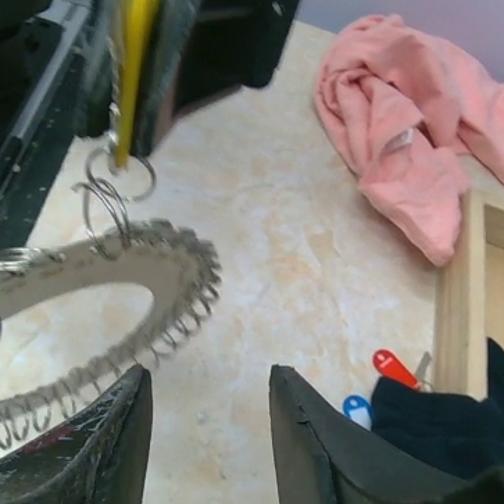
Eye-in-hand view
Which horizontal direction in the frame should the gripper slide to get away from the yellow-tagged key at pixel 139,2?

Right

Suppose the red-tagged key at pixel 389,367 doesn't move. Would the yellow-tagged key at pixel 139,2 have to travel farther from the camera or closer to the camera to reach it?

Farther

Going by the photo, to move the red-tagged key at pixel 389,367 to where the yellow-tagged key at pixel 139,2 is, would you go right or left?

Left

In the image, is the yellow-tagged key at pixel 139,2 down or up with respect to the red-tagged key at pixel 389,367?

Up

